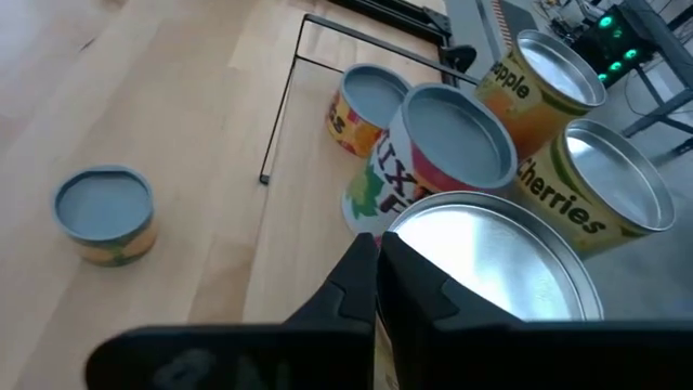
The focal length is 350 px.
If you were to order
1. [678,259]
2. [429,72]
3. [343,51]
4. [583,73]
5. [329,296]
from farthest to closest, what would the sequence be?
[678,259] > [429,72] > [343,51] > [583,73] > [329,296]

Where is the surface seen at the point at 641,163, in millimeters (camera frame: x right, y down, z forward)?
(166, -18, 195)

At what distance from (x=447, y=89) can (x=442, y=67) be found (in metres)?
0.478

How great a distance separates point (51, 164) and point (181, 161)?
0.107 m

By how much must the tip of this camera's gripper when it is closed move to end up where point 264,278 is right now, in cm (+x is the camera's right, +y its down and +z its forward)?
(-5.3, 2.6, 7.5)

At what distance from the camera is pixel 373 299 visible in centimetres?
6.5

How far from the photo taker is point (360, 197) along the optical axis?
0.662ft

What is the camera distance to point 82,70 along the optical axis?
0.371 metres

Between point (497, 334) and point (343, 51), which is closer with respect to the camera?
point (497, 334)

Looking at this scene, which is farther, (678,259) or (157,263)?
(678,259)

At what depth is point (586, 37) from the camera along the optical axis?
307.8 centimetres

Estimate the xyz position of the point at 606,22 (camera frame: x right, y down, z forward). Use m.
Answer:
(2.198, -1.448, 2.920)

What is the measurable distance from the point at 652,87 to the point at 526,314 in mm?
3679

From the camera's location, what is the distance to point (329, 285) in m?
0.070

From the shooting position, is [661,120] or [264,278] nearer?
[264,278]

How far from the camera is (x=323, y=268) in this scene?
0.650ft

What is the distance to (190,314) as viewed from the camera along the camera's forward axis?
0.293 m

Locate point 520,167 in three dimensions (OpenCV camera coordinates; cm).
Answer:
(10.1, -1.6, 20.3)

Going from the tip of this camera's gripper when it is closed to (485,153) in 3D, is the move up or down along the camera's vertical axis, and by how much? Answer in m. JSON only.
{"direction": "up", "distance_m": 0.039}

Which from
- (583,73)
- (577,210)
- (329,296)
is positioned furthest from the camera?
(583,73)

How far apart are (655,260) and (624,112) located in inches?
55.81

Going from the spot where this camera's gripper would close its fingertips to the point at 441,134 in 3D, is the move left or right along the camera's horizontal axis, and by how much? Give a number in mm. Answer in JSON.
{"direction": "right", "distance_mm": 36}

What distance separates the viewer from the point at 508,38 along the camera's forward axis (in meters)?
2.972

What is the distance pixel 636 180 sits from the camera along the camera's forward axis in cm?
19.0

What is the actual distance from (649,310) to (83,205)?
2541 mm

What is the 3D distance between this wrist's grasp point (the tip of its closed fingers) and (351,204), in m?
0.104

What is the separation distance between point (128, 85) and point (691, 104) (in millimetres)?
4034
